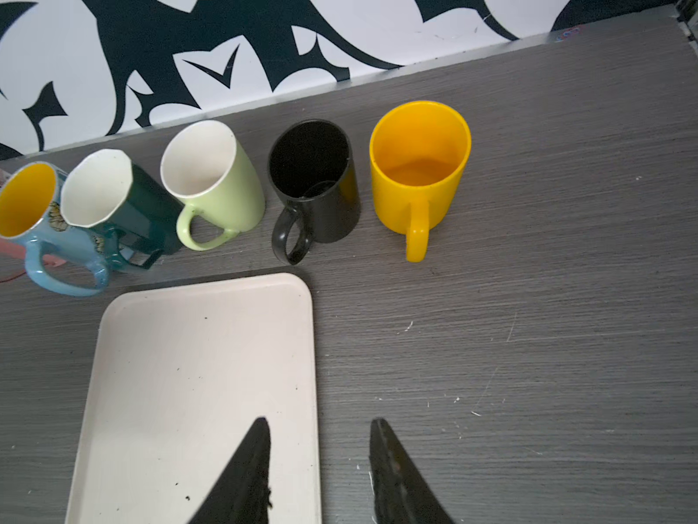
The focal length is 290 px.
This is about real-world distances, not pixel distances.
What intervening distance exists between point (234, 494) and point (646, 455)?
333mm

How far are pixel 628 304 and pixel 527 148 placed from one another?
6.79 inches

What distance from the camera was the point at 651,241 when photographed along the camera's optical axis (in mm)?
304

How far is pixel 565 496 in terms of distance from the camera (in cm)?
25.1

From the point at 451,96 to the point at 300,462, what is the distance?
42.6 cm

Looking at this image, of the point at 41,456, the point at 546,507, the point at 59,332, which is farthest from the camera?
the point at 59,332

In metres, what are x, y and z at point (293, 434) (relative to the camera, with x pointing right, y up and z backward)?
(-0.056, -0.159, -0.282)

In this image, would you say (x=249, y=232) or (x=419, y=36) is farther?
(x=419, y=36)

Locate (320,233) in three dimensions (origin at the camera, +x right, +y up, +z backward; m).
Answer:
(-0.033, 0.028, -0.315)

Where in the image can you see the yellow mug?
[418,168]

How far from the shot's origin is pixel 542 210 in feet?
1.067

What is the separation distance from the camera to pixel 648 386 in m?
0.269

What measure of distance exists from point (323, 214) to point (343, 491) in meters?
0.239

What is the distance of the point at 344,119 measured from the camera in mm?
397

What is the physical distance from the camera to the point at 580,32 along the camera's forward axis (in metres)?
0.395

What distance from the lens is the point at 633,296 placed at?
29.1cm

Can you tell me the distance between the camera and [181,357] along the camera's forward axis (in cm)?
31.8

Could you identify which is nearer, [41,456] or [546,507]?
[546,507]
